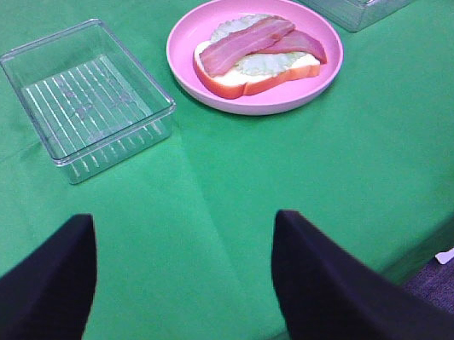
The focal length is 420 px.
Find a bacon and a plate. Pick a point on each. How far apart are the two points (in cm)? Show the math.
Bacon: at (218, 58), depth ~ 50.4 cm
Plate: at (195, 28), depth ~ 56.5 cm
Offset across the image ~ 5.7 cm
Depth offset = 56.5 - 50.4 = 6.1 cm
Total distance = sqrt(offset across the image**2 + depth offset**2) = sqrt(5.7**2 + 6.1**2) = 8.3 cm
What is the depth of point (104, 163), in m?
0.44
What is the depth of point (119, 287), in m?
0.36
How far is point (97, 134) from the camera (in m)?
0.47
